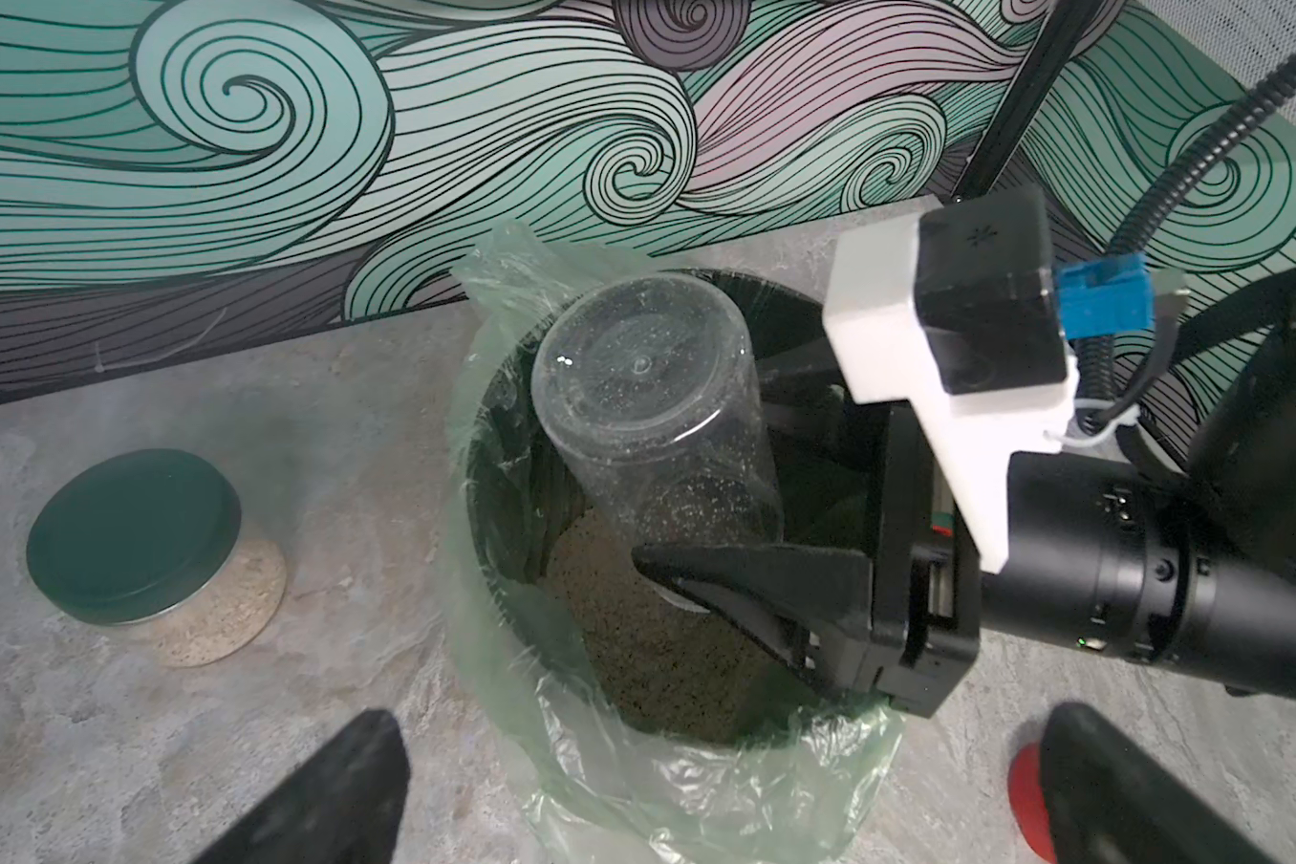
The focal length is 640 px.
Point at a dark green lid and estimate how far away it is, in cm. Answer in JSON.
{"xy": [132, 538], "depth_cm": 32.4}
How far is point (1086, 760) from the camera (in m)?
0.083
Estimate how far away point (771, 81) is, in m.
0.609
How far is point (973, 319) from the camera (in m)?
0.128
